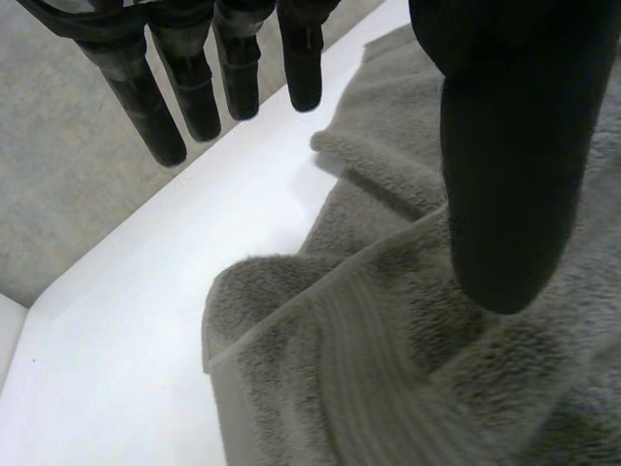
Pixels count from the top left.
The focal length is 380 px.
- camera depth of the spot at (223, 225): 44.1 cm.
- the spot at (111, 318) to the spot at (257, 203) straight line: 20.6 cm.
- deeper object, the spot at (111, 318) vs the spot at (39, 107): The spot at (39, 107).
